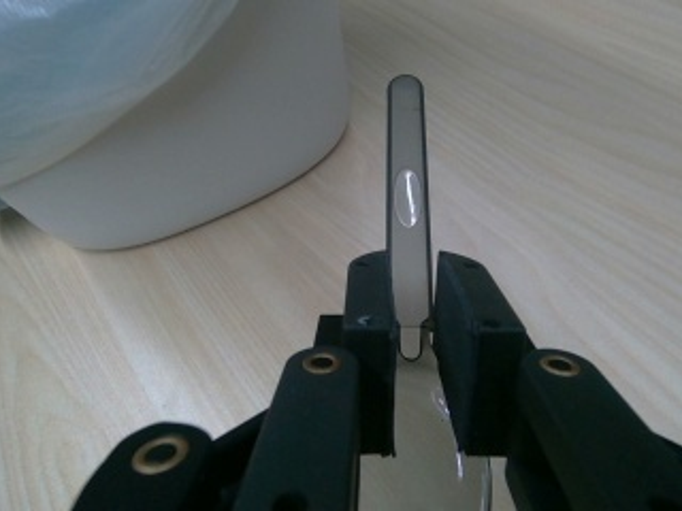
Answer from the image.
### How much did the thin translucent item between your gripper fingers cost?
I can't tell its price

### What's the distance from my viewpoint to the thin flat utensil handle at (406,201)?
11.1cm.

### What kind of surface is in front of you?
A pale wood-grain surface

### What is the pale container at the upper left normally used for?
It looks like a lined bin, which is normally used for holding rubbish.

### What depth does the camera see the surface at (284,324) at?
20.1cm.

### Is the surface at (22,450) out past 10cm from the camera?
Yes.

